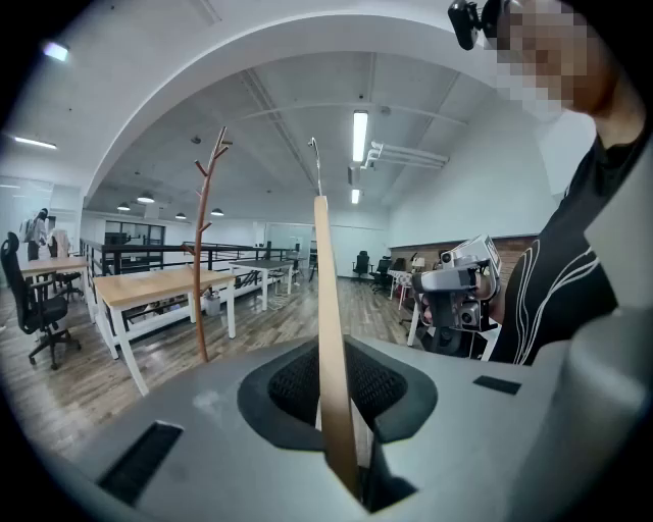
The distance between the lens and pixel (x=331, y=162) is 3.63 m.
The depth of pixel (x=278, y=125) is 2.25 m.
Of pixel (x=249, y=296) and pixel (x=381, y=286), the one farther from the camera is pixel (x=381, y=286).
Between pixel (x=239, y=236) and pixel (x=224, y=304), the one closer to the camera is pixel (x=224, y=304).
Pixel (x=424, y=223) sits 2.85 m from the camera.
